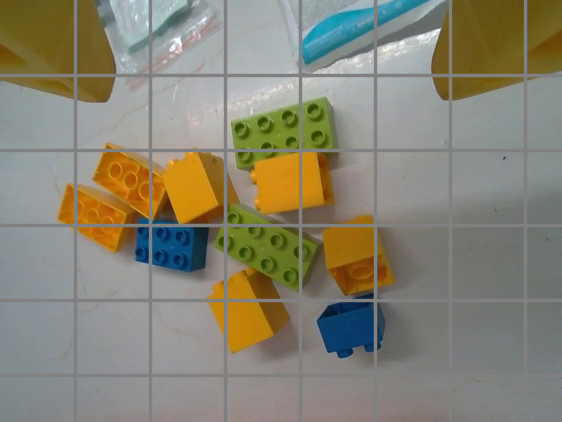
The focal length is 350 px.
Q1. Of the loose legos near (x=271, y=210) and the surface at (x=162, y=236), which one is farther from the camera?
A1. the surface at (x=162, y=236)

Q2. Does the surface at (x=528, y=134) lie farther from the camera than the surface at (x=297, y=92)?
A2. nope

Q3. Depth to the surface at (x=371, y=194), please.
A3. about 21.2cm

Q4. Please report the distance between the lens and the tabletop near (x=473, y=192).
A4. about 19.3cm

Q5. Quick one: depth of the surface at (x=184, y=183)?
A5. about 22.0cm

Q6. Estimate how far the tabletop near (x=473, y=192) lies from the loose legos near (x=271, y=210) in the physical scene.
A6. about 11.4cm

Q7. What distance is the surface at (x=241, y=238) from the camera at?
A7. about 22.0cm

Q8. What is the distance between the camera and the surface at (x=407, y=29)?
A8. about 20.4cm

